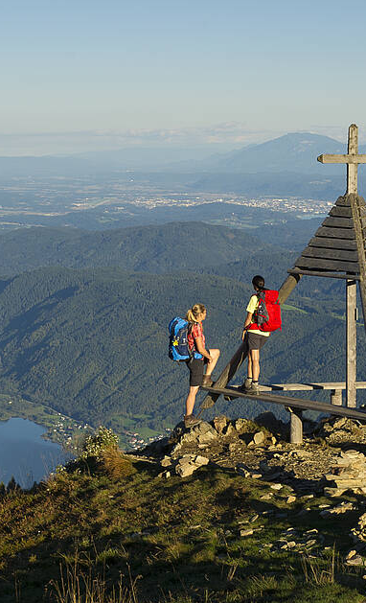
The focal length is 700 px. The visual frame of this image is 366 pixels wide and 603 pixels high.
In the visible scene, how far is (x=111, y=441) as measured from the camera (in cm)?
1954

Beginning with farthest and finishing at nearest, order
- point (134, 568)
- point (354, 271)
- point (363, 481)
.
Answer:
point (354, 271) > point (363, 481) > point (134, 568)

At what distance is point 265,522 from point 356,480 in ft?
8.00

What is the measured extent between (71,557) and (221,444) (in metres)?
6.67

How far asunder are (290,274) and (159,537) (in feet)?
25.8

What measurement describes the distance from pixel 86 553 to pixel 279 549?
3435mm

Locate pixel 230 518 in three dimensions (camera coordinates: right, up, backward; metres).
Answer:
(0.85, -3.88, -12.72)

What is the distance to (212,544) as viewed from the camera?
1147cm

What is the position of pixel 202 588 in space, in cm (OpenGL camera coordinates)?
(27, -389, -966)

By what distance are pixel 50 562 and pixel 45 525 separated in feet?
6.92

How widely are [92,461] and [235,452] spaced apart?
386 centimetres

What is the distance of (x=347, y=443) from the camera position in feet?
55.6

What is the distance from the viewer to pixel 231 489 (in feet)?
46.5

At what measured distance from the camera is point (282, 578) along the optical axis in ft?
31.1

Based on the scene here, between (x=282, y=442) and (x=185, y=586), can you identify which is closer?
(x=185, y=586)

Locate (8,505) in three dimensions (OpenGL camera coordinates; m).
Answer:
(-3.93, -4.58, -15.94)

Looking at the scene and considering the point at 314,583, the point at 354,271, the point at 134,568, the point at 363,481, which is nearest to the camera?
the point at 314,583

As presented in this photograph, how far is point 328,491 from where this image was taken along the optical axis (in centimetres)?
1332

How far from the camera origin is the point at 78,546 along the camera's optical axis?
1253 centimetres

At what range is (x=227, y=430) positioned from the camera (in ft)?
60.8

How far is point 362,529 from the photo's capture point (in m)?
10.7

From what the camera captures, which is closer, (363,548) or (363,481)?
(363,548)

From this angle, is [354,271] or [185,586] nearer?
[185,586]
